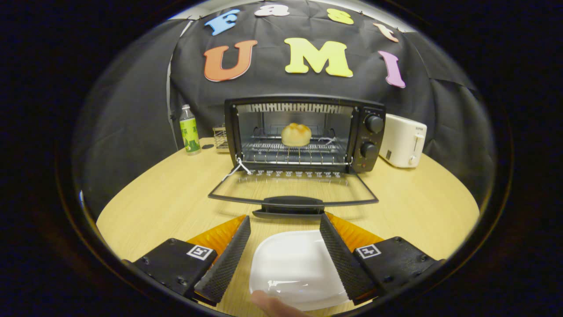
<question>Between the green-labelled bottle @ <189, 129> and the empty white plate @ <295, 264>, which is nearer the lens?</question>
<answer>the empty white plate</answer>
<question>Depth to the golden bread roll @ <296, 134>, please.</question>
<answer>28.0 cm</answer>
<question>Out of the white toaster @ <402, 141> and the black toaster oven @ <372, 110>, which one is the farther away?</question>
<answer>the white toaster</answer>
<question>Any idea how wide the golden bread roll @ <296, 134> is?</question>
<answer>6.2 cm</answer>
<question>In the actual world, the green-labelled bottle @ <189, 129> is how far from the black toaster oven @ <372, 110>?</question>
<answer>52.9 cm</answer>
